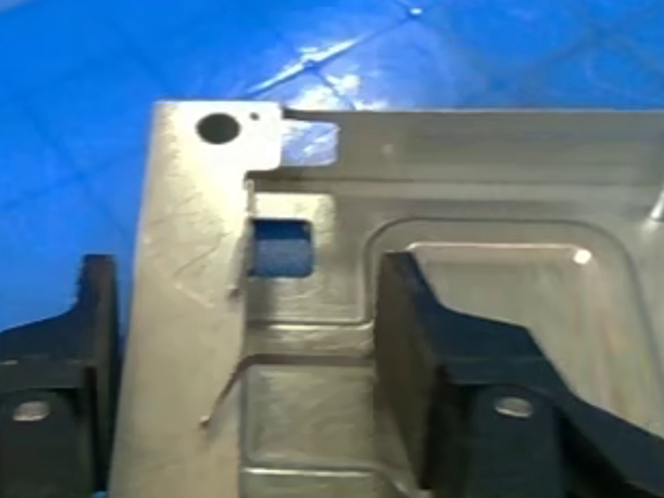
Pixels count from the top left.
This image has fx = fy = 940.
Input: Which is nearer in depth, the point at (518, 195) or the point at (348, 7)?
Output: The point at (518, 195)
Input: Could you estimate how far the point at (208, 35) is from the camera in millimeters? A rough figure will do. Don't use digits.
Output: Two hundred forty-eight millimetres
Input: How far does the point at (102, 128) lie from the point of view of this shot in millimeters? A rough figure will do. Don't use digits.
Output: Two hundred twenty-six millimetres
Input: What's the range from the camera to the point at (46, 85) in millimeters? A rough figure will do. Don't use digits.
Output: Two hundred thirty-three millimetres
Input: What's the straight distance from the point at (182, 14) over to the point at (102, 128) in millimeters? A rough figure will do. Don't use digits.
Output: Forty-seven millimetres
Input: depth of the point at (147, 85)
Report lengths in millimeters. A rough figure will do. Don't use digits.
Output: Two hundred thirty-six millimetres
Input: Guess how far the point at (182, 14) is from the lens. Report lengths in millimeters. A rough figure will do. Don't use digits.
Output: Two hundred fifty-three millimetres
